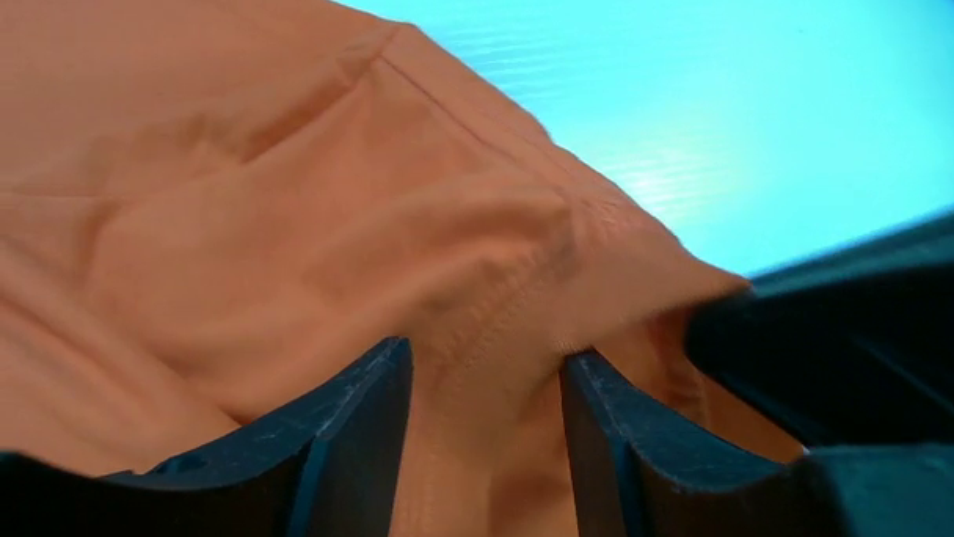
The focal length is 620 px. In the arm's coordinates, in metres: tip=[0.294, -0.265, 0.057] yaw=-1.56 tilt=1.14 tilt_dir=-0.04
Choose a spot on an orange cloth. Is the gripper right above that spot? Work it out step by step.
Orange cloth: pixel (259, 182)
Where the gripper would land: (482, 348)
Offset right in the image ≈ -0.064 m
Offset up in the image ≈ 0.053 m
Image right, in the arm's axes = (cos(yaw), sin(yaw)) = (cos(-1.56), sin(-1.56)) = (0.011, -1.000)
Image up, in the arm's axes = (-sin(yaw), cos(yaw)) = (1.000, 0.011)
Move = offset right · image right + offset up · image up = -0.064 · (0.011, -1.000) + 0.053 · (1.000, 0.011) = (0.052, 0.065) m
New position = tip + move = (0.294, -0.265) + (0.052, 0.065) = (0.346, -0.200) m
Length of the move = √(0.052² + 0.065²) = 0.083 m
Lined up (within 0.02 m)? 0.083 ≥ 0.02, so no
